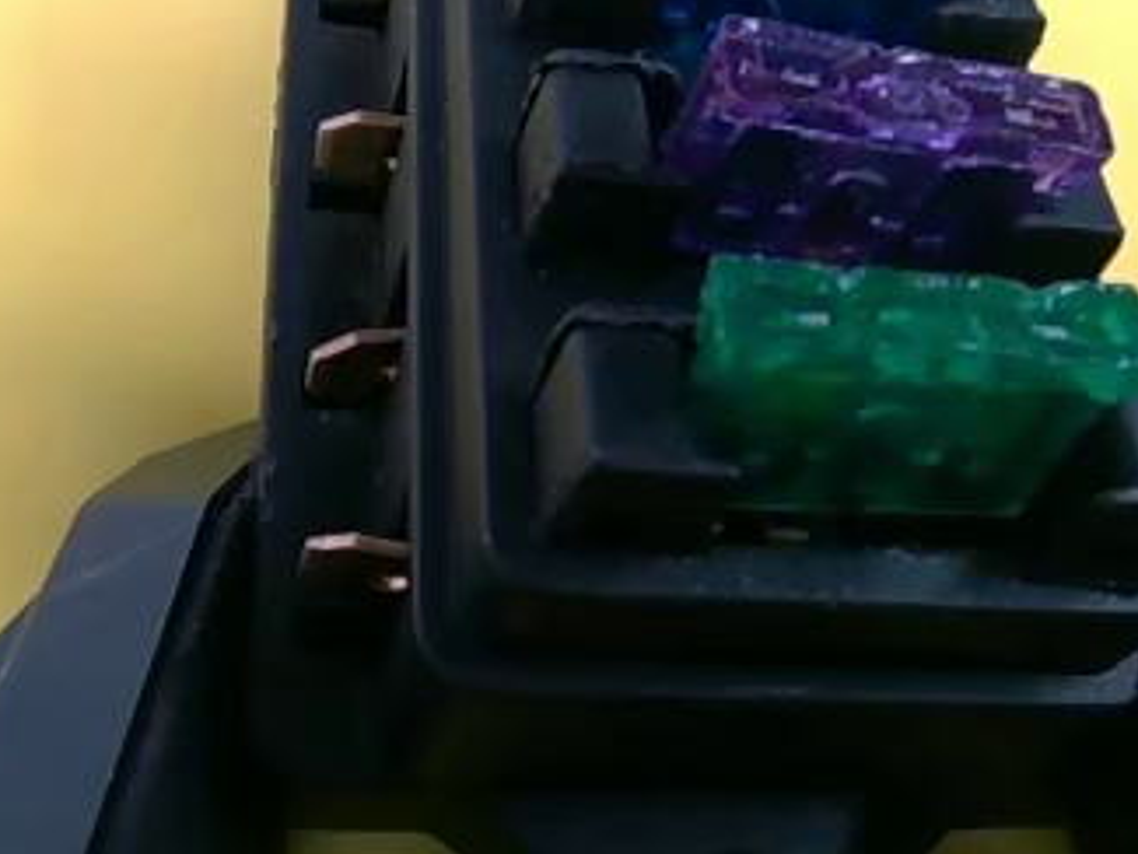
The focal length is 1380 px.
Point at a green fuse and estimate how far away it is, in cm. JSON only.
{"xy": [866, 386], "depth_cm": 6.1}
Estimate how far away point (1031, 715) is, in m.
0.069
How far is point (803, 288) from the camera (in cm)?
6.3
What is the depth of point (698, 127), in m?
0.069
